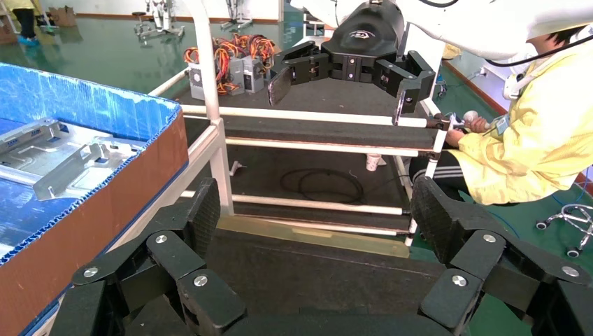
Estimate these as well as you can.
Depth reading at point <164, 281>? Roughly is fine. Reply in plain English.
Maybe 10 centimetres.

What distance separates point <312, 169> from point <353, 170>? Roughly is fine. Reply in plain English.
I get 20 centimetres.

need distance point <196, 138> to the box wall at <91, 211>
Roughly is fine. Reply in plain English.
It comes to 31 centimetres.

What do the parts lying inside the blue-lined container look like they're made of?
They look like they're made of silvery metal.

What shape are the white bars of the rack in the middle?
They are long, straight, slender tubes.

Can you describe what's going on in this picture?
Black gripper fingers frame the bottom of the view, and a white robot arm with another black gripper hangs over a rack of pale tubes and dark shelves. A blue-lined container with silvery parts sits on the left, and a person in yellow is seated on the right. The floor is green, and more equipment stands in the background.

